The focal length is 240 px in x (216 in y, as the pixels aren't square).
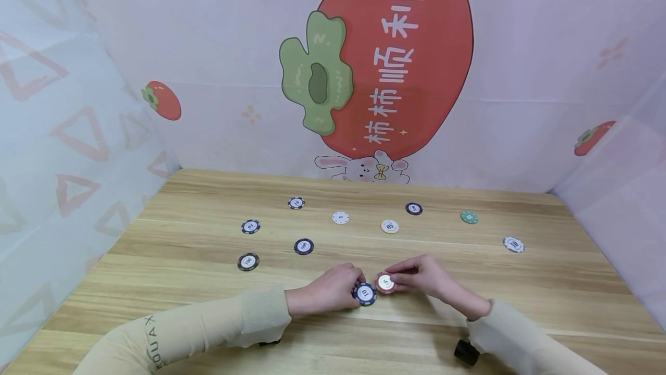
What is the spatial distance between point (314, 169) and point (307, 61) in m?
0.27

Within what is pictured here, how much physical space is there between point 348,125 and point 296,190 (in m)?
0.22

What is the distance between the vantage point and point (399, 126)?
1.699ft

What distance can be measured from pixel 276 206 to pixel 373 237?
0.776 feet

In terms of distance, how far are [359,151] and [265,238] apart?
0.30 meters

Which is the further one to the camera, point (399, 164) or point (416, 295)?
point (399, 164)

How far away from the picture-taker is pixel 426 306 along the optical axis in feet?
1.40

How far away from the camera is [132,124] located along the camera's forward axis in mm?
518

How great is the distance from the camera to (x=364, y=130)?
53.2 cm

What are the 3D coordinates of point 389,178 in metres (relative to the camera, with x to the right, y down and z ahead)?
(0.130, -0.025, 0.635)

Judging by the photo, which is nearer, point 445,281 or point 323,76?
point 445,281

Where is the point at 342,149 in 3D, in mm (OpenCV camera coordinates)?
(9, -98, 576)

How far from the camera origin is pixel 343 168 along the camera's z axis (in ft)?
2.04

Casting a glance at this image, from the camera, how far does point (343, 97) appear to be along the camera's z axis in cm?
47.4

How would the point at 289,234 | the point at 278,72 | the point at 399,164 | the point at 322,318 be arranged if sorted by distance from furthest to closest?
the point at 399,164, the point at 289,234, the point at 278,72, the point at 322,318

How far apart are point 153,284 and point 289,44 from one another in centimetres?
52.3

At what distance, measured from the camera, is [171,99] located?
0.50 meters

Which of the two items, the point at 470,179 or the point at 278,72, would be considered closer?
the point at 278,72

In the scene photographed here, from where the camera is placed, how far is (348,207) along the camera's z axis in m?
0.58

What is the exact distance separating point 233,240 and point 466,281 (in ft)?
1.54

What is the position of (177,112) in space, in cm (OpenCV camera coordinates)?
(-34.8, -17.9, 52.7)

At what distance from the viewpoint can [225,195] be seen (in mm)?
590

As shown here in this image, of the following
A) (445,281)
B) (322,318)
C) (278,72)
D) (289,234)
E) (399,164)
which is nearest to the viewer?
(445,281)
